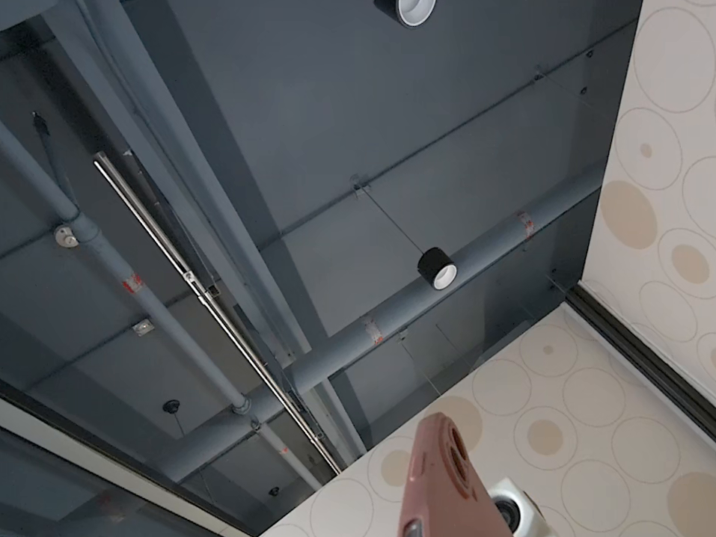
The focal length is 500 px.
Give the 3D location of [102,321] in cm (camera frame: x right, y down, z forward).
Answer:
(-130.6, 27.8, 280.5)

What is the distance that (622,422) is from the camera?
0.758 metres

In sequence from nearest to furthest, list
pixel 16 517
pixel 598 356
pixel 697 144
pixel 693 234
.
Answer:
pixel 697 144
pixel 693 234
pixel 598 356
pixel 16 517

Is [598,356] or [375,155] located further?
[375,155]

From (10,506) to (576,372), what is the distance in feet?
8.950

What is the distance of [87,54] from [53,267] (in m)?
1.191

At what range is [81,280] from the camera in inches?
103.56

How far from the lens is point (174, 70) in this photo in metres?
2.301

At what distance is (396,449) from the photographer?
0.822 m

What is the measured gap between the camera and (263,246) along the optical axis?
3004mm

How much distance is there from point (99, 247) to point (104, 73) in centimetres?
50.0

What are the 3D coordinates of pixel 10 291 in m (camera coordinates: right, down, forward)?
(-1.532, 0.119, 2.489)

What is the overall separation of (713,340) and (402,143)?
102.14 inches

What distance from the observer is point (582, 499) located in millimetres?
705

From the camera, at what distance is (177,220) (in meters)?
2.197

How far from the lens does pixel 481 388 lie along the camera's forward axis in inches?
33.48

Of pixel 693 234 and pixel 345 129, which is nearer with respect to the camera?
pixel 693 234

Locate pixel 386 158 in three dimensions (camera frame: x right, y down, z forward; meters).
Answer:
(0.198, -0.602, 3.124)

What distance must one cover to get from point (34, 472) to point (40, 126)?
5.190ft

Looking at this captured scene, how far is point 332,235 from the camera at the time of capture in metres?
3.235

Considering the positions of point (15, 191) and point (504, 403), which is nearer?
point (504, 403)

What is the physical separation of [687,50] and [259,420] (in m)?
2.533

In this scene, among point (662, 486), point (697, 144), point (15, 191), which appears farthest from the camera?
point (15, 191)
